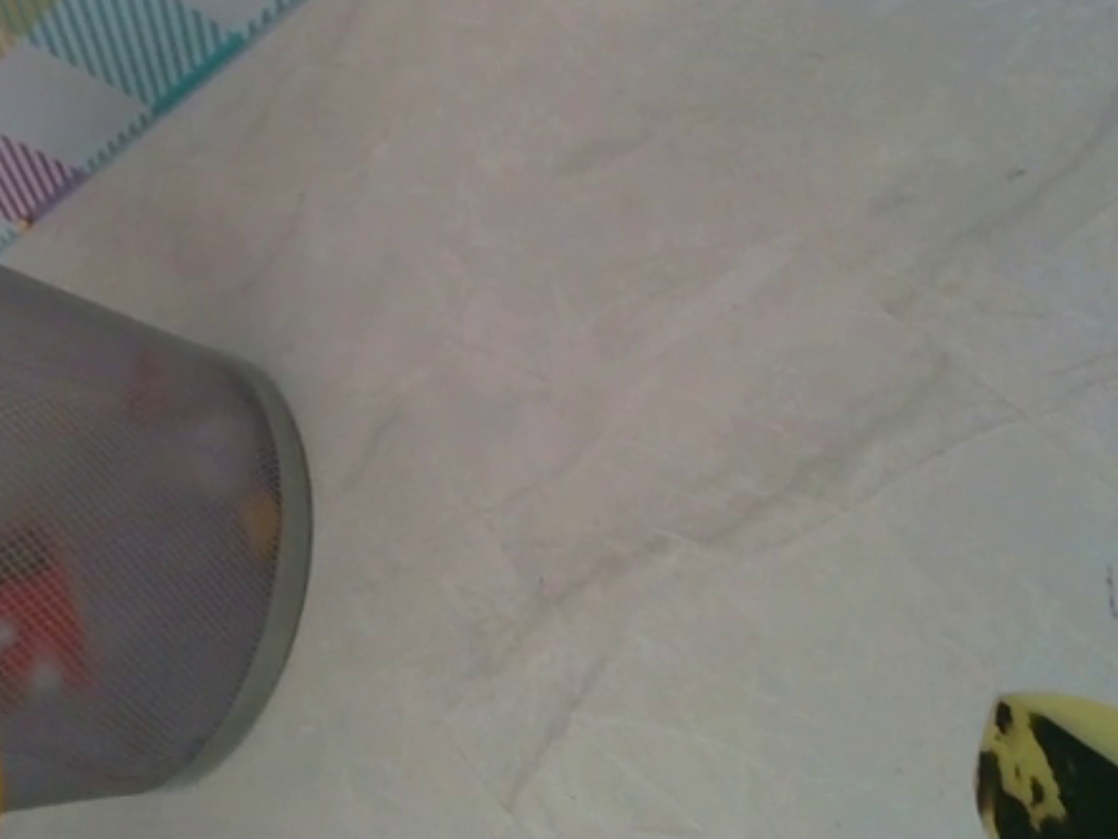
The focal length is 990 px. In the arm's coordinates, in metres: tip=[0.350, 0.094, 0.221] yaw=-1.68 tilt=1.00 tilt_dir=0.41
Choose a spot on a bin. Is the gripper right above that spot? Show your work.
Bin: at (54, 576)
Spot straight below the gripper: (998, 742)
Error right in the image: about -0.268 m
Error up in the image: about 0.058 m
Image right, in the arm's axes = (cos(yaw), sin(yaw)) = (cos(-1.68), sin(-1.68)) = (-0.109, -0.994)
Image up, in the arm's axes = (-sin(yaw), cos(yaw)) = (0.994, -0.109)
Move = error right * image right + error up * image up = -0.268 * (-0.109, -0.994) + 0.058 * (0.994, -0.109) = (0.087, 0.260) m
New position = tip + move = (0.350, 0.094) + (0.087, 0.260) = (0.437, 0.354) m
Length of the move = sqrt(0.087^2 + 0.260^2) = 0.274 m
Lined up (within 0.02 m)? 0.274 >= 0.02, so no
